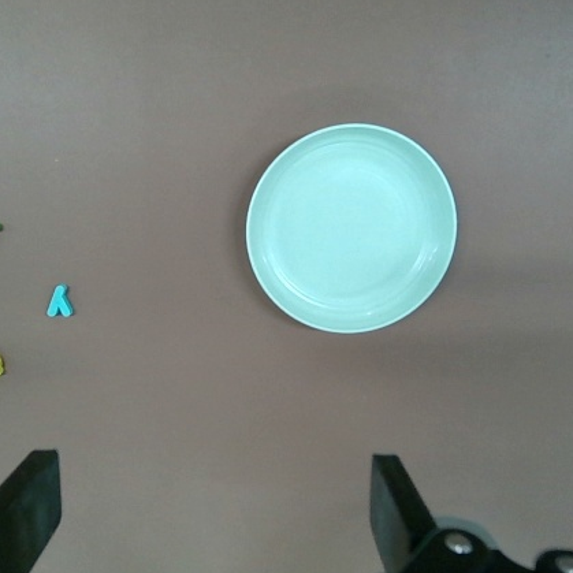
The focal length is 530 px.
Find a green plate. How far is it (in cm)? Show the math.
Pixel: (353, 222)
Opposite edges: (246, 229), (456, 229)
Apparent size = 456 − 246 = 210 px
True size ≈ 19.8 cm
Distance = focal length × true size / apparent size = 530 × 19.8 / 210 = 50.0 cm
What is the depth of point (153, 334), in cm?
54.9
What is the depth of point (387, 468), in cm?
13.6
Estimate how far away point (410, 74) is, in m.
0.493
